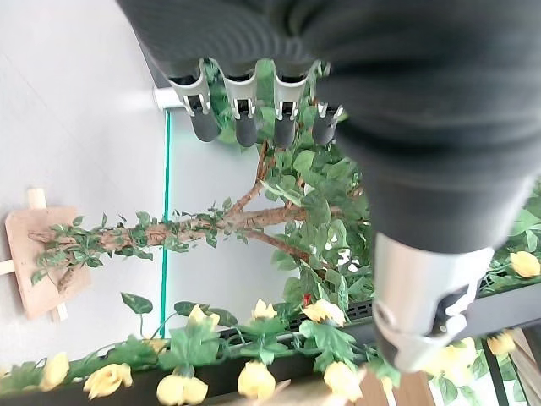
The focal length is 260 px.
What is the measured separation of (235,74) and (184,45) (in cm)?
6.4

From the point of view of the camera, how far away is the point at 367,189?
6.5 cm

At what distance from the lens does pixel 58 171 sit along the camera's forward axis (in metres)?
0.987

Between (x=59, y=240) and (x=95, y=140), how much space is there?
77.9 centimetres

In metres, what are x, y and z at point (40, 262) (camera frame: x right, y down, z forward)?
(-0.624, 0.118, 0.698)

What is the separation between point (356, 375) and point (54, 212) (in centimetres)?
100.7

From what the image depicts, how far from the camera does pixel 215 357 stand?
0.134 meters

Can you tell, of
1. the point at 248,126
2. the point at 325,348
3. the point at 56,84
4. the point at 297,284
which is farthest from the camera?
the point at 56,84

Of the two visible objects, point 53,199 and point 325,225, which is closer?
point 325,225

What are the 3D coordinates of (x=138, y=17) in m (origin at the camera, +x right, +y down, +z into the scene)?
(-0.035, -0.050, 0.066)

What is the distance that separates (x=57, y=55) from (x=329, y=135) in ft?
4.985

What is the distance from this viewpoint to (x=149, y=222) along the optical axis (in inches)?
30.70

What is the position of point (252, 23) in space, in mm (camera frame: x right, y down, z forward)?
(-6, -45, 61)

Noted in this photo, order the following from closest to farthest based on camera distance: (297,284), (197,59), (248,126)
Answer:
(197,59), (248,126), (297,284)

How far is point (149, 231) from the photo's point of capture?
0.751m

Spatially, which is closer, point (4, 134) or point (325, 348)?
point (325, 348)

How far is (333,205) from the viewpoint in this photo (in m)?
0.615

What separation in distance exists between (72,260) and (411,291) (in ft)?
3.034

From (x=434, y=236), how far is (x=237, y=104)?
0.138 m

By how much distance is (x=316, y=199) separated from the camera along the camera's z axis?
24.04 inches

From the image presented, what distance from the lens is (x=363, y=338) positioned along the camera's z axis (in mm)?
135

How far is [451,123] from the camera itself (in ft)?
0.154

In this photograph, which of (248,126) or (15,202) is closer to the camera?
(248,126)
